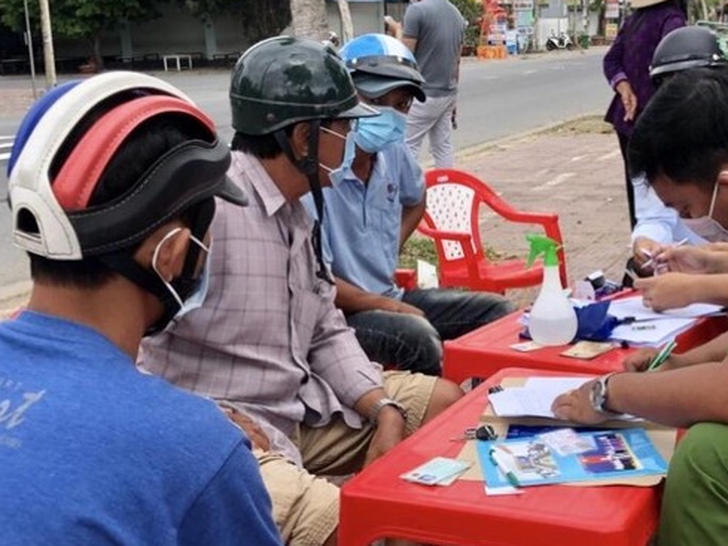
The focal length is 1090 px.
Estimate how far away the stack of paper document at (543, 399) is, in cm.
252.9
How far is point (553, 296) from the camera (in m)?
3.07
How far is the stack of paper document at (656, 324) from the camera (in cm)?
318.8
